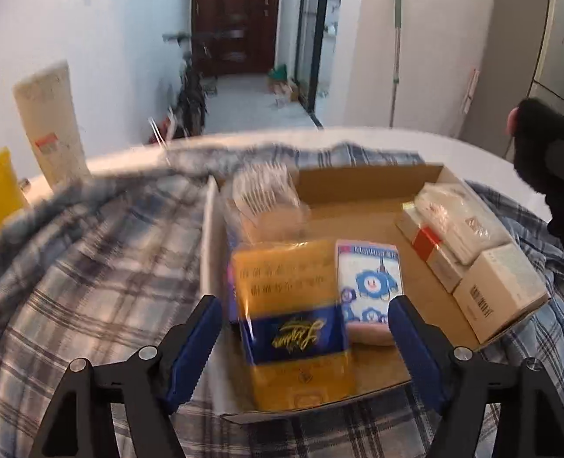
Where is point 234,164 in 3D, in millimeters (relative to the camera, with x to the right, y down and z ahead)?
(-57, -76, 309)

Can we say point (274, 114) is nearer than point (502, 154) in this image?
No

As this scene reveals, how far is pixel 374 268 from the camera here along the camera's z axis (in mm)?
175

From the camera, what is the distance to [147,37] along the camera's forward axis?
4.664 ft

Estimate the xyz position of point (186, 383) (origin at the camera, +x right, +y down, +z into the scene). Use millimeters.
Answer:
(-30, 47, 69)

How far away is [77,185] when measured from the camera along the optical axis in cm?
20.2

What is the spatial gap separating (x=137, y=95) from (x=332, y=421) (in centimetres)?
192.8

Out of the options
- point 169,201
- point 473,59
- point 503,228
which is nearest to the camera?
point 503,228

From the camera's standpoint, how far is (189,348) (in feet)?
0.250

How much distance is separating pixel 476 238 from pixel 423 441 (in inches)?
5.78

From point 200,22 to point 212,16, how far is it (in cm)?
18.8

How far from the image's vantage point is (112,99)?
1077mm

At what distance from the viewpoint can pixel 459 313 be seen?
0.169 m

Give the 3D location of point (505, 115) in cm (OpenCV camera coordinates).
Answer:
(135.8, -71.2, 111.2)

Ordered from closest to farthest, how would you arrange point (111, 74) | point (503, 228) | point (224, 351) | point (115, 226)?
point (224, 351) → point (503, 228) → point (115, 226) → point (111, 74)

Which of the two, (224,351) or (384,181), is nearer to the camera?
(224,351)

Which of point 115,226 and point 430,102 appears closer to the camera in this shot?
point 115,226

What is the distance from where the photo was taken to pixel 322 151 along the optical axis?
1.132 feet

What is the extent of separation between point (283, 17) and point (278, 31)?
301 mm

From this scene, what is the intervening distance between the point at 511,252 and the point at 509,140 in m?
1.657

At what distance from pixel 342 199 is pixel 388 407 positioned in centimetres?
19.0

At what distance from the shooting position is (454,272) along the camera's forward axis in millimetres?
173

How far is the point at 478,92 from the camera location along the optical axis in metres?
1.282
